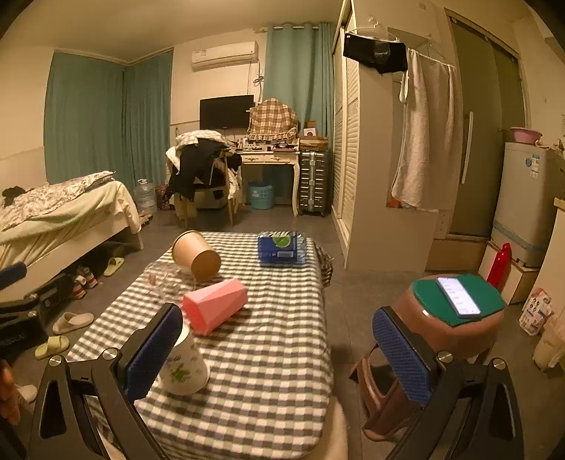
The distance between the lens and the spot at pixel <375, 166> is 1.209 metres.
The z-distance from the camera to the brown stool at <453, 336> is 0.342 metres.
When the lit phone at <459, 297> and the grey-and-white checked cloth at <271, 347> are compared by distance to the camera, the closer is the grey-and-white checked cloth.
